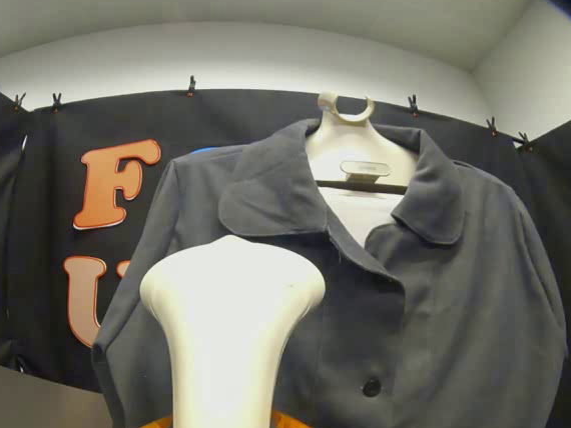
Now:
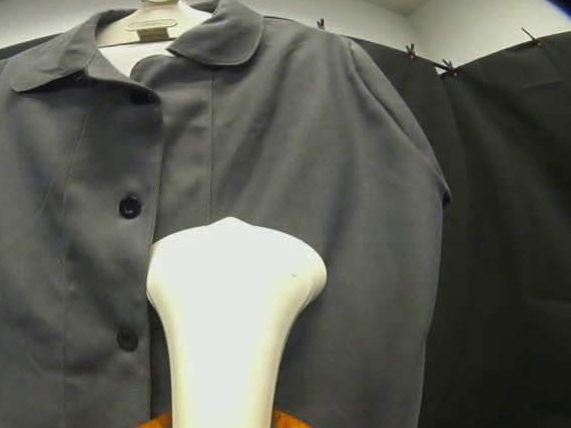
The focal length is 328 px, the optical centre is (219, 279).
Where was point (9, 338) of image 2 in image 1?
out of view
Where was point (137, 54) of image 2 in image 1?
[362, 213]
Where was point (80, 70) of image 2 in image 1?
[320, 233]
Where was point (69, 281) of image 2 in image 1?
out of view
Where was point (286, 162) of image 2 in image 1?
[480, 345]
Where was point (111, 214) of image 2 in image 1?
[358, 392]
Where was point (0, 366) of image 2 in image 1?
out of view
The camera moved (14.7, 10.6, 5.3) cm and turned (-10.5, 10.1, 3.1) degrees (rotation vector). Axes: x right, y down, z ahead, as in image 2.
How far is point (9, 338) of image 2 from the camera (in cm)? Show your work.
Match in image 1: out of view, so can't triangulate
Depth by eye ~ 21.7 cm
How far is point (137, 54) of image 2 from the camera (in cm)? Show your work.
Match in image 1: (362, 213)
Lens distortion: too large to triangulate
Depth by eye ~ 21.8 cm
